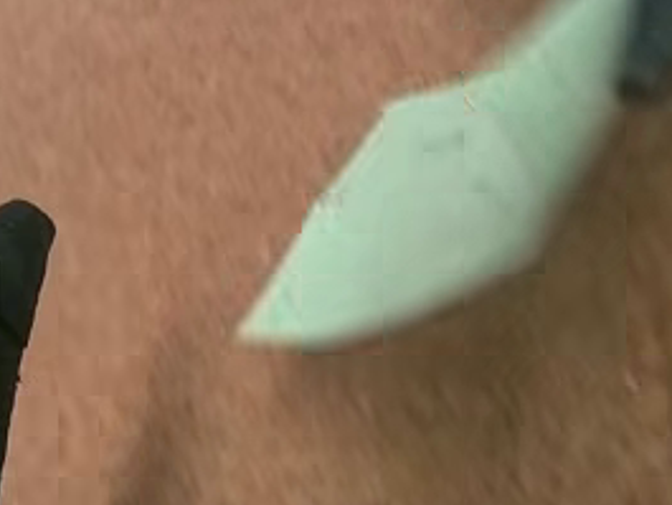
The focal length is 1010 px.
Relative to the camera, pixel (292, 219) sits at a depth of 182 millimeters.
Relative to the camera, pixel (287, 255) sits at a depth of 170 millimeters.
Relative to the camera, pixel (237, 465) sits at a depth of 152 millimeters.
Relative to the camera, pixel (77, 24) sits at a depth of 255 millimeters.
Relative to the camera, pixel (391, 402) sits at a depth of 150 millimeters.
